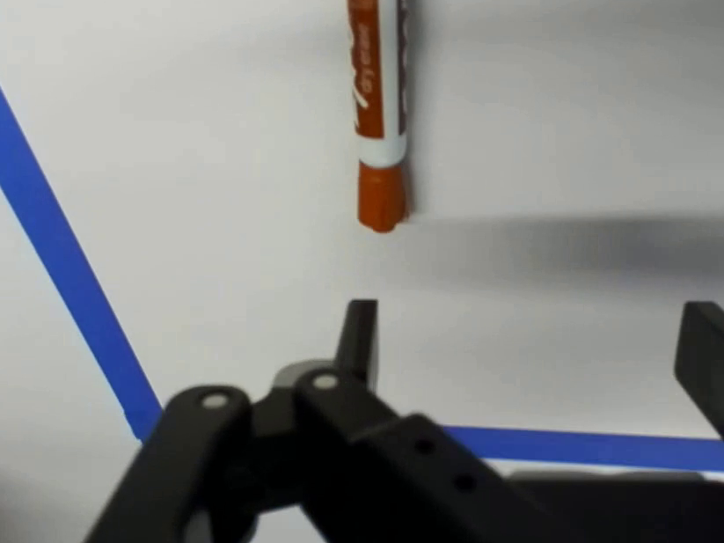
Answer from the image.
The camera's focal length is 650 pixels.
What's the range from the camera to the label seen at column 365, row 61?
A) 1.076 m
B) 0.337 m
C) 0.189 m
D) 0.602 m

C

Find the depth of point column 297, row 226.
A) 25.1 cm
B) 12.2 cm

A

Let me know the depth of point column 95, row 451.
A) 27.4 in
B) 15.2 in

B

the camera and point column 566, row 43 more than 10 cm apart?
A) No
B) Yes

B

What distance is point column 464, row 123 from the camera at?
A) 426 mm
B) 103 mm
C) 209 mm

C

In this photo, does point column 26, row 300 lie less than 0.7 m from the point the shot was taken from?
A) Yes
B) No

A

